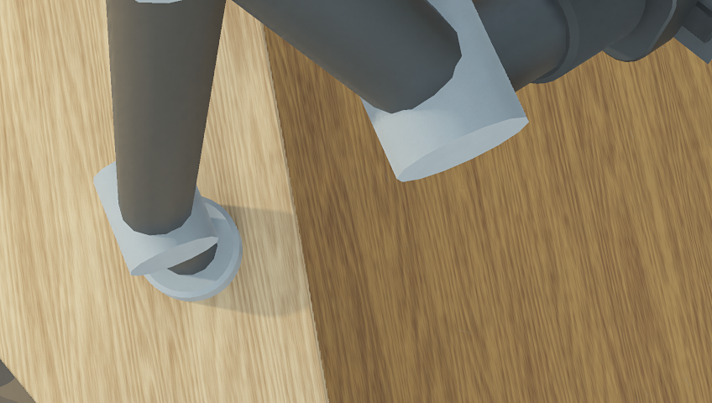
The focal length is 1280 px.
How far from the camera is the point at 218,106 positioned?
1.03 meters

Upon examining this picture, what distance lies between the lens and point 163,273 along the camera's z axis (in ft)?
3.19

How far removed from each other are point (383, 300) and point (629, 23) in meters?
1.11

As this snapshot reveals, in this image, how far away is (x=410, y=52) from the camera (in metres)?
0.49

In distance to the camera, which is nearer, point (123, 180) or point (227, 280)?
point (123, 180)

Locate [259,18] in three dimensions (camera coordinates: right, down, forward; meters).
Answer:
(-0.035, -0.065, 0.457)

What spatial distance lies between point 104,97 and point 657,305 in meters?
0.92

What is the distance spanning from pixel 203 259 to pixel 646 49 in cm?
42.0

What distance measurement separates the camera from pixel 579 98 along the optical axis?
174.6 centimetres

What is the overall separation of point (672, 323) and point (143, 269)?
40.86 inches

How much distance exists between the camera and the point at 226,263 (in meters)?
0.97

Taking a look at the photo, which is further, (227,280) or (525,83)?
(227,280)

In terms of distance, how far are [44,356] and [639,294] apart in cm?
93.3

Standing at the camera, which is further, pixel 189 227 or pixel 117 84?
pixel 189 227

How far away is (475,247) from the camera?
67.27 inches

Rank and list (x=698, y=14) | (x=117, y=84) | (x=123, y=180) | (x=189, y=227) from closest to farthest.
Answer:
(x=117, y=84) < (x=698, y=14) < (x=123, y=180) < (x=189, y=227)

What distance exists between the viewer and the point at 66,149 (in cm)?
102.7

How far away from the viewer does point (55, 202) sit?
1019 millimetres

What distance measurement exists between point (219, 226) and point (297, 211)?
29.08 inches

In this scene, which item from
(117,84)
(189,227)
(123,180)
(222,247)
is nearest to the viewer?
(117,84)

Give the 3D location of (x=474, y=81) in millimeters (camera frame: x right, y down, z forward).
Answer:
(48, -48, 516)

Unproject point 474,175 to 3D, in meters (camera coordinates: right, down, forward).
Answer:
(0.160, -0.036, 1.727)

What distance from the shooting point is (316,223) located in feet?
5.63
